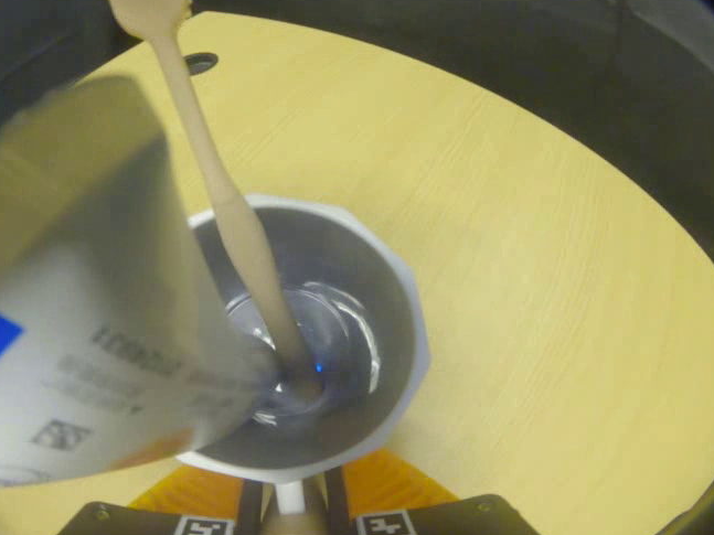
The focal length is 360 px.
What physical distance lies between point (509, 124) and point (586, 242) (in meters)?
0.153

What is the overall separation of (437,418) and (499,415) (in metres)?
0.042

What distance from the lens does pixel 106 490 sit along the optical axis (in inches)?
5.47

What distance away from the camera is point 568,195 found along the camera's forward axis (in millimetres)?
276

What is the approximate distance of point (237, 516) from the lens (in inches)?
2.56

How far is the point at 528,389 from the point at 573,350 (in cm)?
5.1

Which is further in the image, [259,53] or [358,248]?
[259,53]

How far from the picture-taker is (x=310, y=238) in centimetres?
10.9

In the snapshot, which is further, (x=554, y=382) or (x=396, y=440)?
(x=554, y=382)

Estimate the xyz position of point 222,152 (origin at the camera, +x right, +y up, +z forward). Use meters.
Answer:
(-0.106, 0.107, 0.258)

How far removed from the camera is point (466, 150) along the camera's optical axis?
0.283m

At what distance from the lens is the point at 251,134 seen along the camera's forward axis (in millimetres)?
269

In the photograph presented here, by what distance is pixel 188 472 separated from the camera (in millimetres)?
86

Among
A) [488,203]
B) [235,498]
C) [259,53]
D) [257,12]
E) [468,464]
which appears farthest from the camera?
[257,12]

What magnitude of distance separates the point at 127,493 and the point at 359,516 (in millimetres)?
180

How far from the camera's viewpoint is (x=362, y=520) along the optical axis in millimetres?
66

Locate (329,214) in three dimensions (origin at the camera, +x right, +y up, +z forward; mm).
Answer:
(-7, 16, 96)
